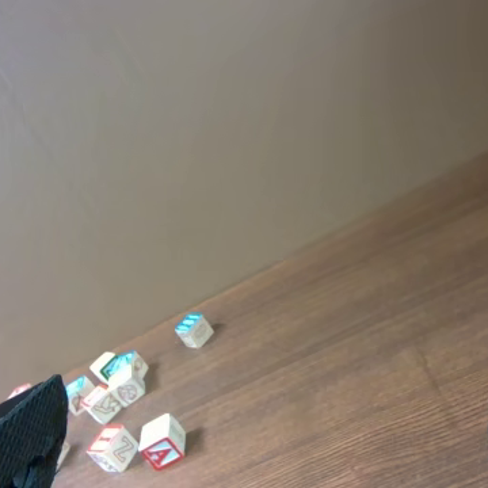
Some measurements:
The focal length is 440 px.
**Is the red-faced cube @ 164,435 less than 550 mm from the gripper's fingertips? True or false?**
True

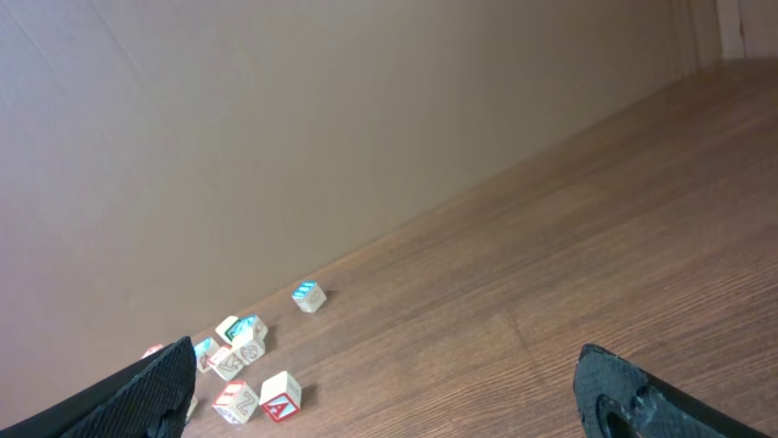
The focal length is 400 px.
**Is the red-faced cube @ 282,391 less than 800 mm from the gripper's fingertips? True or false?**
True

